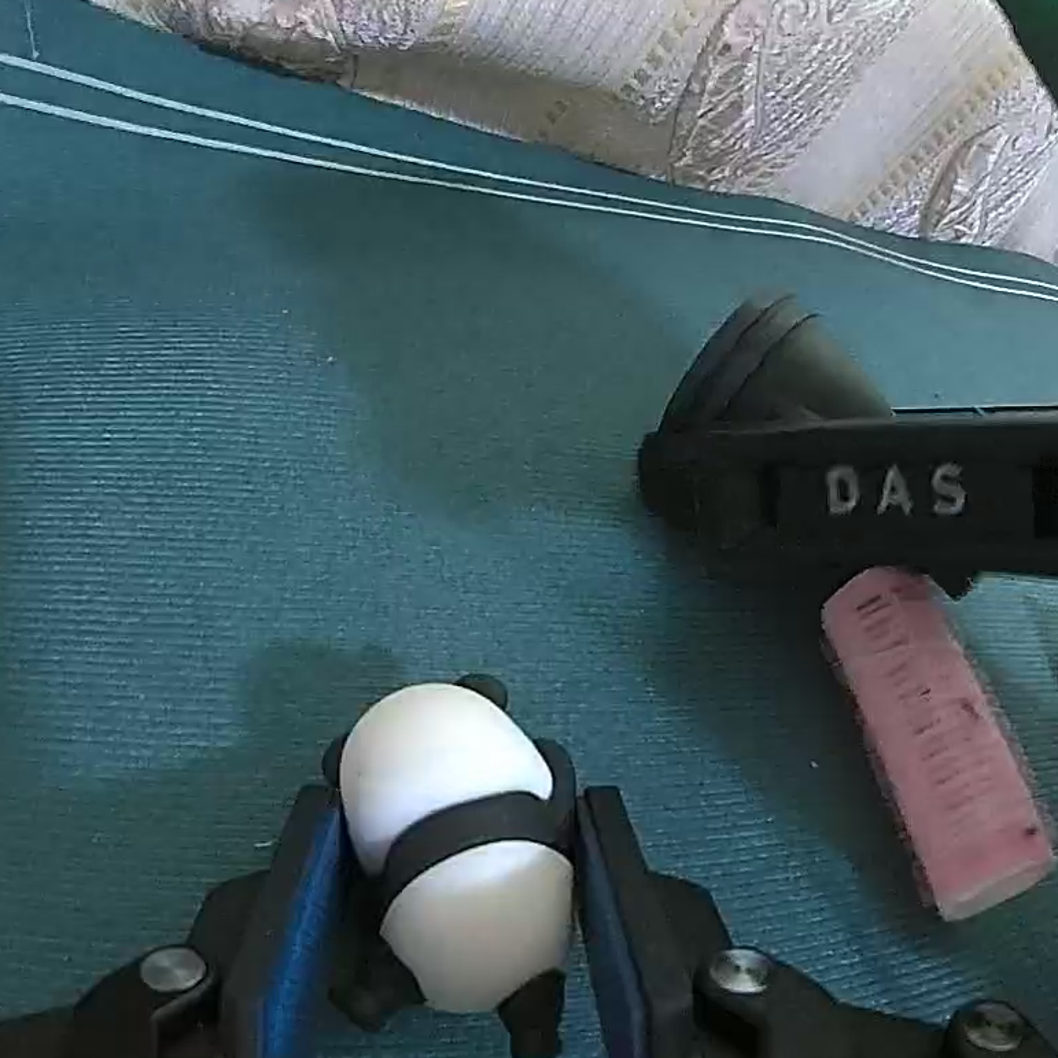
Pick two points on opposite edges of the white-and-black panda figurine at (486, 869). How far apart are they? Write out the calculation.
Actual size ≈ 2.8 cm
Opposite edges: (361, 869), (572, 869)
Size in pixels = 572 − 361 = 211 px
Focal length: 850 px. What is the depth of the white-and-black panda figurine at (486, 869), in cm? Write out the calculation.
Distance = focal length × actual size ÷ size in pixels = 850 × 2.8 ÷ 211 = 11.3 cm
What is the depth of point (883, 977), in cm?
12.6
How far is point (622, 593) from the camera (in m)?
0.171
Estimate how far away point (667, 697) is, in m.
0.157
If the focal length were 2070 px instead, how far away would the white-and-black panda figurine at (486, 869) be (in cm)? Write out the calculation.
Distance = focal length × actual size ÷ size in pixels = 2070 × 2.8 ÷ 211 = 27.5 cm
